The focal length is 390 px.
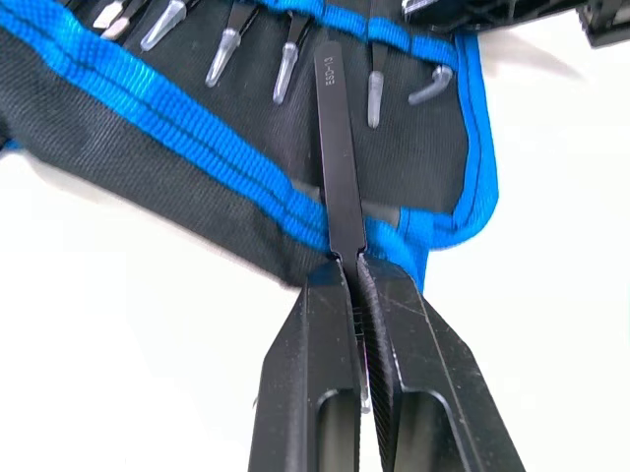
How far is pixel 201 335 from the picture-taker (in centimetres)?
9.5

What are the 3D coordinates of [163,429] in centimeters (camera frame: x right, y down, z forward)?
(-3.3, 4.3, 8.5)

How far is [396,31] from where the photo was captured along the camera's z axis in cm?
15.1

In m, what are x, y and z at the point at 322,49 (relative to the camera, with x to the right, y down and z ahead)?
(0.003, -0.061, 0.126)

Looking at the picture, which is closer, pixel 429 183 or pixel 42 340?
pixel 42 340

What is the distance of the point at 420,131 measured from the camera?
14.0 cm

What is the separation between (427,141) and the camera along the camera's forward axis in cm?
13.9

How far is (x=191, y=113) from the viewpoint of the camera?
108 millimetres

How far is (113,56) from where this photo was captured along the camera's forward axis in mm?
105

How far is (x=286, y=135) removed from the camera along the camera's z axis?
11.9 centimetres

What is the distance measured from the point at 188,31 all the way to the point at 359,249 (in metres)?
0.092

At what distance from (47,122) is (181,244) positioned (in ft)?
0.156

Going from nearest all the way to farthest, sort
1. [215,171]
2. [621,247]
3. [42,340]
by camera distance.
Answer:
[42,340] < [215,171] < [621,247]

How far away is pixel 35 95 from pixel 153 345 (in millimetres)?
73

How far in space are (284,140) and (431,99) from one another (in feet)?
0.217

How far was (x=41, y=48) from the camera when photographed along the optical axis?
104 millimetres

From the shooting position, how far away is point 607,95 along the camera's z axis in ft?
0.608

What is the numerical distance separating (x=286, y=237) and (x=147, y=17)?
0.085 m

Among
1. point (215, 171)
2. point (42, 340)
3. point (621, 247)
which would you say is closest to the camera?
point (42, 340)

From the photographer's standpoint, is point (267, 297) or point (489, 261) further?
point (489, 261)

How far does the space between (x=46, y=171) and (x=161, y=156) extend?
3.0 centimetres

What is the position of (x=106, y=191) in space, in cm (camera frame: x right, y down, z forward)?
(-5.5, -1.2, 10.2)
